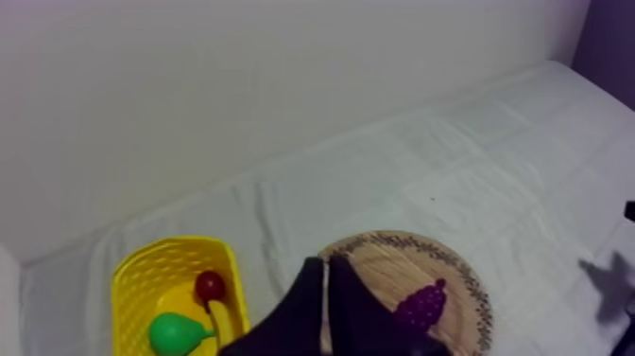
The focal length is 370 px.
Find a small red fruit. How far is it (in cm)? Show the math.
Location: (210, 285)
Endpoints: (197, 276), (221, 301)
Size in the image = √((221 − 197)² + (301 − 276)²) = 35 px
Actual size ≈ 5.2 cm
Distance from the camera = focal length × actual size / size in the image = 370 × 5.2 / 35 = 55.0 cm
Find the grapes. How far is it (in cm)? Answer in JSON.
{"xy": [422, 306], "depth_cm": 51.2}
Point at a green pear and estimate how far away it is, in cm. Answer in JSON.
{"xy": [175, 334], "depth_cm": 44.7}
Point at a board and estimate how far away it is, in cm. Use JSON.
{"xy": [387, 271], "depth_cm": 57.7}
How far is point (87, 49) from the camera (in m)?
0.440
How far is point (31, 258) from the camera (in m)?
0.593
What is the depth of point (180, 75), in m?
0.552
